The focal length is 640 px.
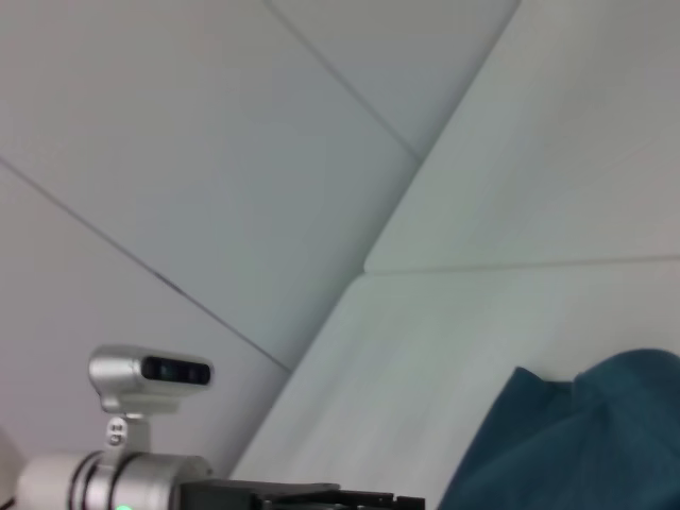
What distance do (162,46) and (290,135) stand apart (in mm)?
202

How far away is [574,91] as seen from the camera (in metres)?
0.770

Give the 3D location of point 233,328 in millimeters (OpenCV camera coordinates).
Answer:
(-155, 97, 881)

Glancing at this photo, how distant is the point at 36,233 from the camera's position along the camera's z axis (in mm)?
775

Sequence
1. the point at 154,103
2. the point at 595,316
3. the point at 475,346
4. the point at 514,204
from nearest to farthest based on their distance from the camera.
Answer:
1. the point at 595,316
2. the point at 475,346
3. the point at 514,204
4. the point at 154,103

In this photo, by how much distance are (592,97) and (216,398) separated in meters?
0.605

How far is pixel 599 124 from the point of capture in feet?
2.249

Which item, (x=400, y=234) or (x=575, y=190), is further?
(x=400, y=234)

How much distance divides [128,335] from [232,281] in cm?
14.9

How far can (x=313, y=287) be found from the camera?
93.4cm

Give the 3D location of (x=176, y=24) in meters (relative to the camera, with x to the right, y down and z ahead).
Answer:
(-0.217, -0.299, 0.834)

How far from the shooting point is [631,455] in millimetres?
415

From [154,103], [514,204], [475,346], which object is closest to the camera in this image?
[475,346]

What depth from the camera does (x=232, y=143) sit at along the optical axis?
2.866 feet

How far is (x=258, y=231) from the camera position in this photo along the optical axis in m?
0.894

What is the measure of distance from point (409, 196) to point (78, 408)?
0.529 m

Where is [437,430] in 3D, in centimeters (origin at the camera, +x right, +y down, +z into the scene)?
(8.2, 15.6, 58.3)

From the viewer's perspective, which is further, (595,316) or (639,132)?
(639,132)

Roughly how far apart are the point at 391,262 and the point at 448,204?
10.8 cm

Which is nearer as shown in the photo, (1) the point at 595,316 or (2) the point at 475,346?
(1) the point at 595,316

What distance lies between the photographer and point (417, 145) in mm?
1006

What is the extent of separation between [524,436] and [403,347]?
0.228m

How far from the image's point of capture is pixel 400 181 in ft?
3.259
